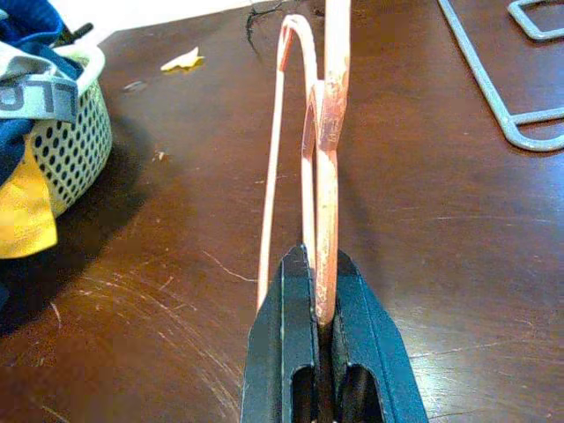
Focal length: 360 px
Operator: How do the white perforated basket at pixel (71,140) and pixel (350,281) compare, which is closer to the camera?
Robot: That would be pixel (350,281).
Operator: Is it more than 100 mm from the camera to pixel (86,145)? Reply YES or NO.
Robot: YES.
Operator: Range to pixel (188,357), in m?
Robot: Its depth is about 0.206 m.
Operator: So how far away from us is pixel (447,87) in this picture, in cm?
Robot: About 29.8 cm.
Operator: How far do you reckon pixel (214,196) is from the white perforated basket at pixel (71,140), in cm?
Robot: Estimated: 13.7 cm.
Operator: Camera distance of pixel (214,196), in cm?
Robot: That's 29.9 cm.
